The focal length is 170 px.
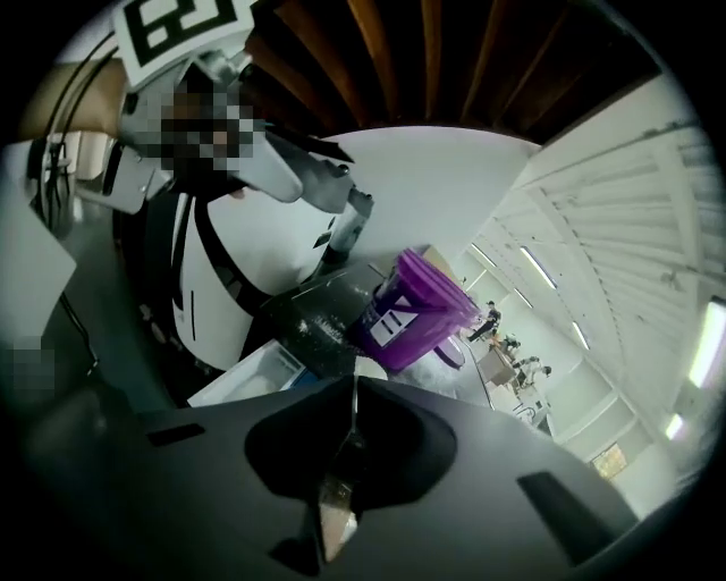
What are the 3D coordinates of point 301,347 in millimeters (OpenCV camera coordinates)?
(-75, 69, 210)

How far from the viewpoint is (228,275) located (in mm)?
390

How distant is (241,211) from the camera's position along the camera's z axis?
32.8 cm

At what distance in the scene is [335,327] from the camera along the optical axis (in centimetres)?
27.7

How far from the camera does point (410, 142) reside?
1125 mm

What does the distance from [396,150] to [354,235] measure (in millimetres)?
873

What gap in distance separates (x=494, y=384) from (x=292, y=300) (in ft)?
15.719

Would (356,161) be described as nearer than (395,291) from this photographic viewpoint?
No

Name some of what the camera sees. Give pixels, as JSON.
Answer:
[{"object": "spoon", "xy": [346, 443]}]

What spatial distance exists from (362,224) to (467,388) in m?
1.149

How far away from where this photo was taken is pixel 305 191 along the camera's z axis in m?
0.352

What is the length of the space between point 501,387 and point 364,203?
135.89 inches

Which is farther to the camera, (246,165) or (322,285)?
(322,285)

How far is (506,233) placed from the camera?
9.493 ft

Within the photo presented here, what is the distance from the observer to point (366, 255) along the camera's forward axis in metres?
1.600

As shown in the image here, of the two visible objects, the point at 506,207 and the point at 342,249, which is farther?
the point at 506,207

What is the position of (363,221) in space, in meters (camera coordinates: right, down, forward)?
(0.033, -0.520, 1.169)

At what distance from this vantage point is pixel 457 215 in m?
1.270
